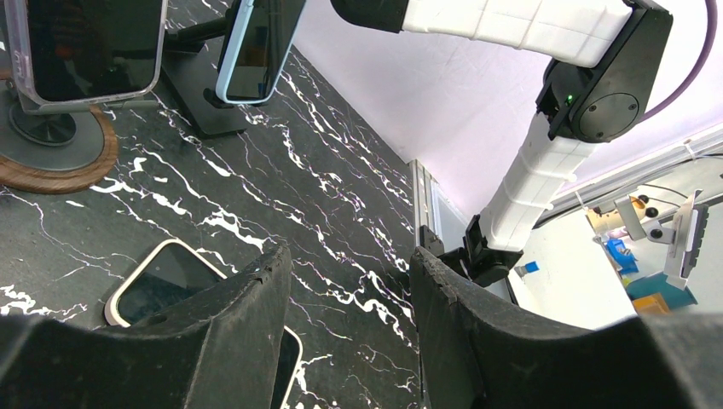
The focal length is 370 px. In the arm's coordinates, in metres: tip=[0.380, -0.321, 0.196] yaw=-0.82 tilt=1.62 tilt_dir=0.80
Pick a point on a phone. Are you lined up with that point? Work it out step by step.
Phone: pixel (174, 274)
Where the gripper would land if lowered vertically: (141, 362)
Error right in the picture: about -0.006 m, ignoring height (the point only appears right of the landing spot because of the viewpoint)
Error up in the picture: about 0.060 m
Picture right, in the arm's axes = (cos(yaw), sin(yaw)) = (cos(-0.82), sin(-0.82)) = (0.682, -0.731)
Picture up, in the arm's axes = (-sin(yaw), cos(yaw)) = (0.731, 0.682)
Move = error right * picture right + error up * picture up = -0.006 * (0.682, -0.731) + 0.060 * (0.731, 0.682) = (0.040, 0.045) m
New position = tip + move = (0.380, -0.321) + (0.040, 0.045) = (0.420, -0.276) m
Length of the move = sqrt(0.040^2 + 0.045^2) = 0.060 m
Lined up (within 0.02 m)? 0.060 >= 0.02, so no
